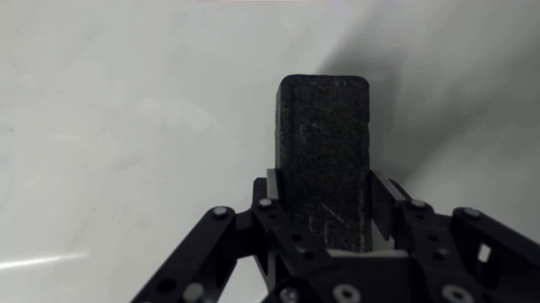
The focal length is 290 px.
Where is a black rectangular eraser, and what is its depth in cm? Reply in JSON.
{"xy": [323, 101], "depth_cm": 15.8}
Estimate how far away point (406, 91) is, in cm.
20.3
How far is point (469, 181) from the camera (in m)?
0.19
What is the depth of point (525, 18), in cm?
19.3
